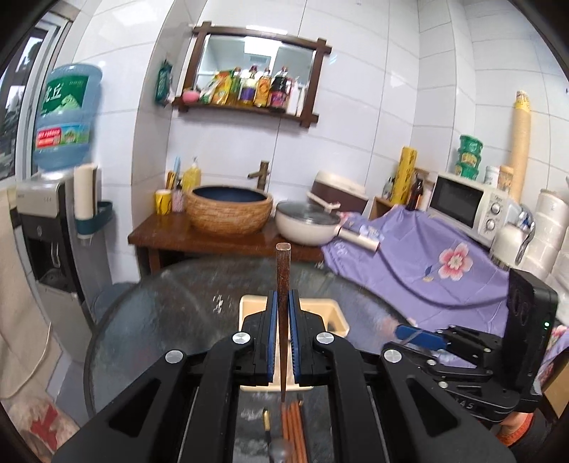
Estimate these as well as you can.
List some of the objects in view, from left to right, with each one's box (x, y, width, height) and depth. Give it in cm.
1. yellow cup: [155, 189, 17, 26], 93.3 cm
2. yellow soap bottle: [182, 157, 19, 37], 102.4 cm
3. round woven sink basin: [186, 186, 87, 49], 76.5 cm
4. beige plastic basket: [239, 295, 110, 97], 30.1 cm
5. white frying pan: [275, 192, 104, 60], 83.5 cm
6. purple floral cloth: [322, 207, 186, 129], 73.4 cm

